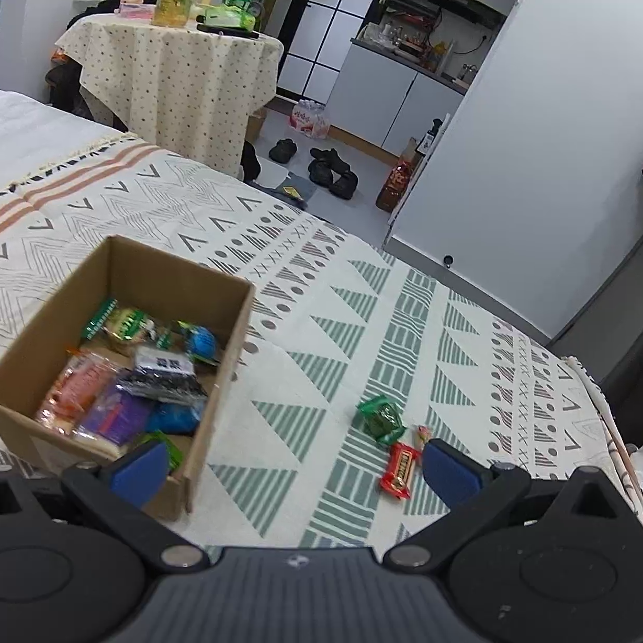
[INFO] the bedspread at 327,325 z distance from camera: 50.3 centimeters.
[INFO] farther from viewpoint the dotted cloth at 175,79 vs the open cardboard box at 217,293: The dotted cloth.
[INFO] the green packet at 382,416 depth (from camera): 39.0 centimeters.
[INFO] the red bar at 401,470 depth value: 36.5 centimeters.
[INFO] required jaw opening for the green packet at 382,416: 3.8 centimeters.
